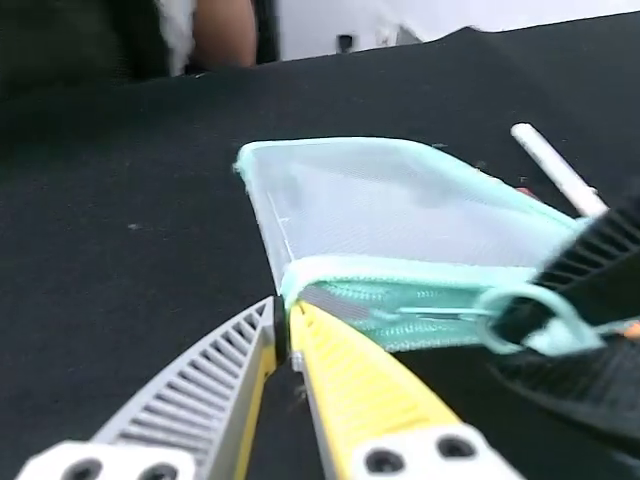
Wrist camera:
Query: The mint-green pouch at (x=400, y=200) from the spot at pixel (x=202, y=82), distance (millimeters)?
Result: Around 225 mm.
Query: How far away does the mint-green pouch at (x=400, y=200) sit from the point where this was shot (millimeters)?
Result: Close to 275 mm.
Query: Which is the more distant of the spot at pixel (x=329, y=76) and the spot at pixel (x=471, y=417)?
Result: My answer is the spot at pixel (x=329, y=76).
